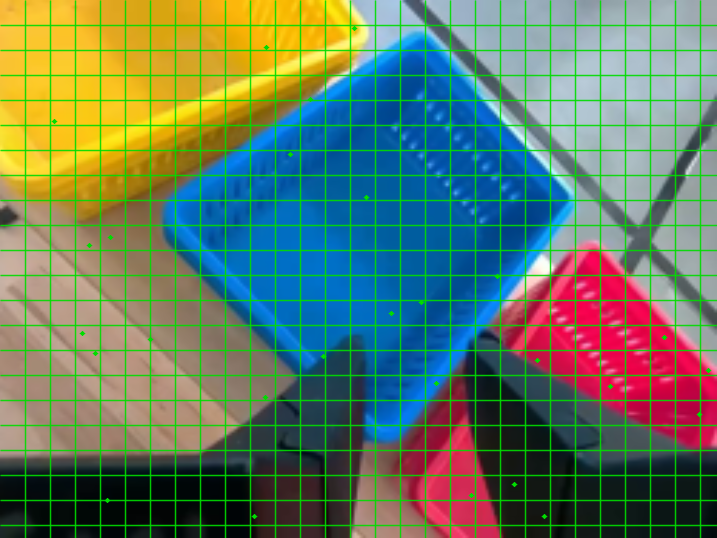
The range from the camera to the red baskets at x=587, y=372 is 0.287 meters.
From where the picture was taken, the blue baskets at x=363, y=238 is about 0.255 meters away.
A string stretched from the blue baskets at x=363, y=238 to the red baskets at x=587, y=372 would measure 0.160 meters.
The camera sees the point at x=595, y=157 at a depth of 1.544 meters.
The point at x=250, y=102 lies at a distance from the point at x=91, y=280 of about 0.105 meters.
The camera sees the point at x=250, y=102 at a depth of 0.204 meters.
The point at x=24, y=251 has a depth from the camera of 0.342 meters.
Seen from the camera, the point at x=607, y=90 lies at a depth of 1.669 meters.
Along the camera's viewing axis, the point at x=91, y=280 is 0.215 meters out.
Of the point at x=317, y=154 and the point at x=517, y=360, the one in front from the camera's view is the point at x=517, y=360.
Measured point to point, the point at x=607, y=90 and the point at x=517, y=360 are 1.905 meters apart.
